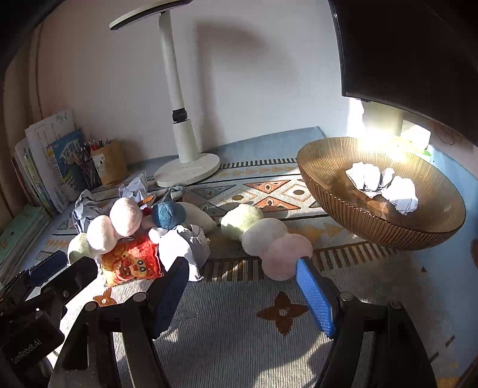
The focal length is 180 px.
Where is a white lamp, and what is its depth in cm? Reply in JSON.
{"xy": [179, 119], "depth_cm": 36.3}
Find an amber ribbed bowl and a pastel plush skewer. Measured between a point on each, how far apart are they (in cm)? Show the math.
Amber ribbed bowl: at (373, 226), depth ≈ 12.4 cm
Pastel plush skewer: at (269, 235), depth ≈ 18.3 cm
Gap across the image ≈ 8.3 cm
Depth gap = 18.3 - 12.4 = 5.9 cm
Total distance = √(gap across the image² + depth gap²) = √(8.3² + 5.9²) = 10.2 cm
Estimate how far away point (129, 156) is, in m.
0.483
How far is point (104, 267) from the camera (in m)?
0.162
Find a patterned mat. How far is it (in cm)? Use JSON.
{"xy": [269, 343], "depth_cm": 11.9}
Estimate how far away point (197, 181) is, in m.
0.350
